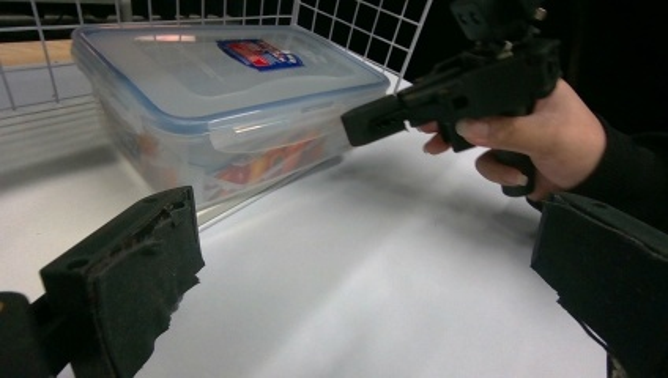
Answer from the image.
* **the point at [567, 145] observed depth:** 21.1 centimeters.
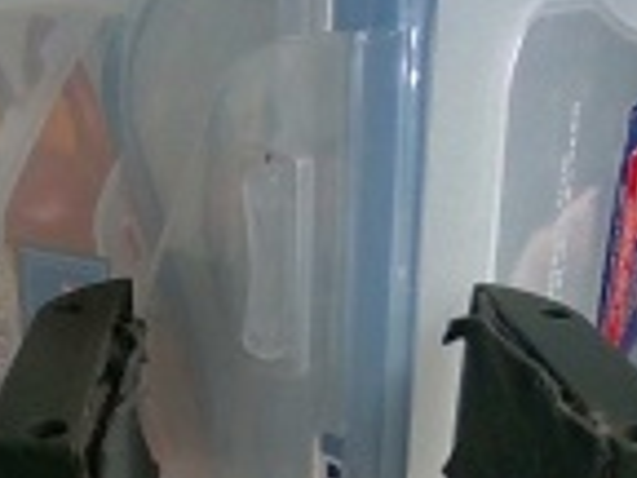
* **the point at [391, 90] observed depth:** 9.0 centimeters.
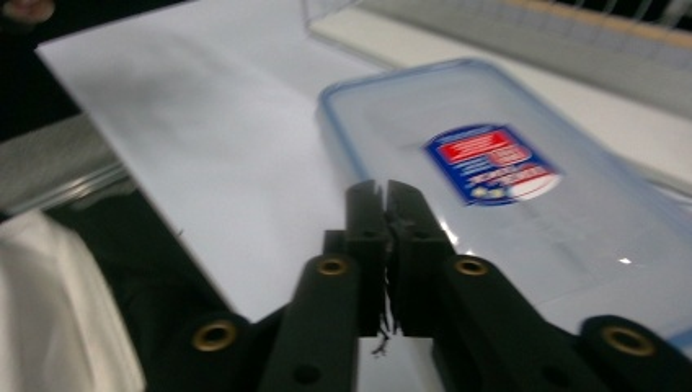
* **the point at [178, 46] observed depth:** 42.1 centimeters.
